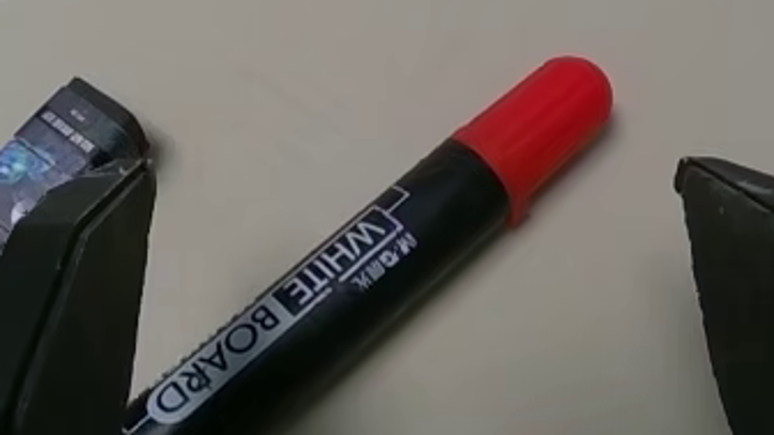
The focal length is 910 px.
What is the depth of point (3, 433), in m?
0.075
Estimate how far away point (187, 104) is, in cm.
17.8
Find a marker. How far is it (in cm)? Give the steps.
Pixel: (337, 302)
Edge pixels: (304, 258), (372, 339)
Size in the image = sqrt((372 - 304)^2 + (339 - 258)^2) = 106 px
Real size: about 1.8 cm
Distance = focal length * real size / size in the image = 910 * 1.8 / 106 = 15.5 cm
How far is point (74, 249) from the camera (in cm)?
9.5
